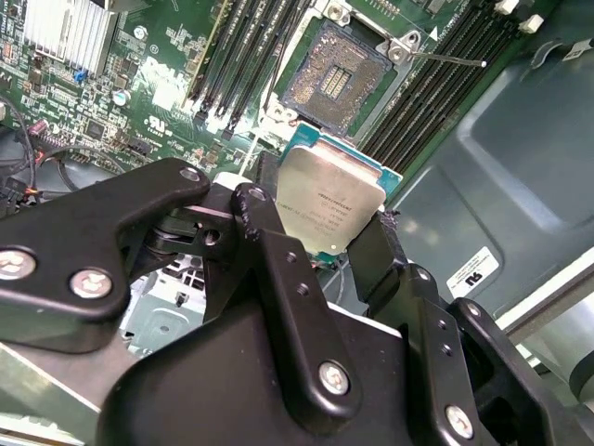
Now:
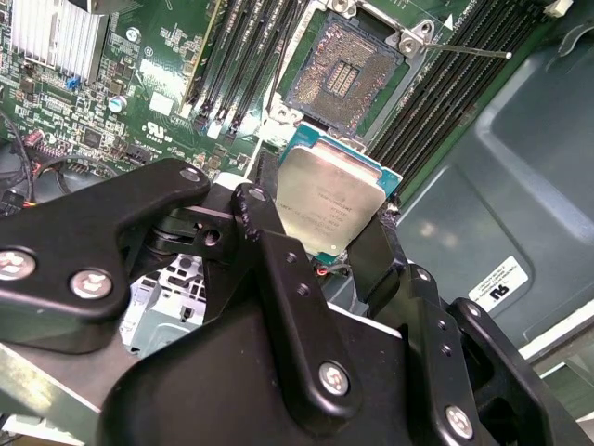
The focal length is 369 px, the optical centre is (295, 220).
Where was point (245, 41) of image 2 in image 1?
[246, 43]
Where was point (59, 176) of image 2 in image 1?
[61, 165]
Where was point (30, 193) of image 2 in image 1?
[32, 181]
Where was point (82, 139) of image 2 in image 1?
[85, 130]
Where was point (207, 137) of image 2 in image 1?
[206, 133]
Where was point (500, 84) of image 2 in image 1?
[480, 92]
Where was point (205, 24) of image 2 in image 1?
[209, 26]
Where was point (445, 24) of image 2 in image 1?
[430, 35]
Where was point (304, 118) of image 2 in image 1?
[299, 117]
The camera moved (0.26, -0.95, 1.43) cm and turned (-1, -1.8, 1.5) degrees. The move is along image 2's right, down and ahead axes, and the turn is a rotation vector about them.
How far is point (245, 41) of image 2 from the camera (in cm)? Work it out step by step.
Same point in image 1: (246, 43)
Lens distortion: small
Without the rotation = (246, 43) rotated by (1, 1.8, -1.5) degrees = (253, 37)
Parallax in x = 253 - 245 = 8 px, too small to triangulate
Depth ~ 21.2 cm
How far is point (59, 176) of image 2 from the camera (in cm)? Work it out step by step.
Same point in image 1: (61, 165)
Lens distortion: small
Without the rotation = (61, 165) rotated by (1, 1.8, -1.5) degrees = (75, 165)
Parallax in x = 75 - 59 = 16 px
Pixels from centre = 75 - 295 = -220 px
Depth = (focal length * move right - pixels from centre * move ahead) / parallax = (369 * 0.26 - (-220) * 1.43) / 16 = (95.94 - (-314.6)) / 16 = 410.54 / 16 = 25.7 cm
